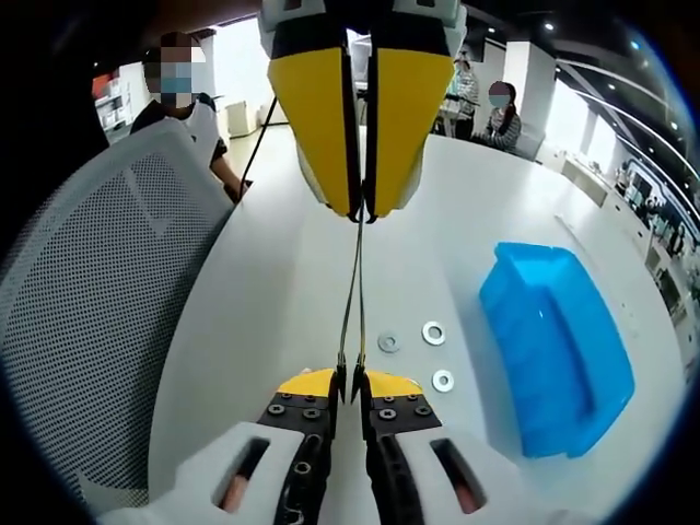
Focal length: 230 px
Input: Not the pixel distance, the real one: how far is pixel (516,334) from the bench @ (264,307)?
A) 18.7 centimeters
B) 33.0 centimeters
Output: A) 18.7 centimeters
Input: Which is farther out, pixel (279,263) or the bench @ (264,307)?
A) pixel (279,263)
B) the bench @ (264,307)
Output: A) pixel (279,263)
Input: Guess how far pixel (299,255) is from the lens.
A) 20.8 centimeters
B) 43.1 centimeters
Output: A) 20.8 centimeters
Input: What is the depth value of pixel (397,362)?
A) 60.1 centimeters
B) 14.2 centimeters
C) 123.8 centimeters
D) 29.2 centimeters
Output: B) 14.2 centimeters
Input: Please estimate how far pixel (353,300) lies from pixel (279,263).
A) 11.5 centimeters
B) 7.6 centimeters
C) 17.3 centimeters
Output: B) 7.6 centimeters
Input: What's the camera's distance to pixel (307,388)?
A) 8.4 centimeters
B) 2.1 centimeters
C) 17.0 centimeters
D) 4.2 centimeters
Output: A) 8.4 centimeters
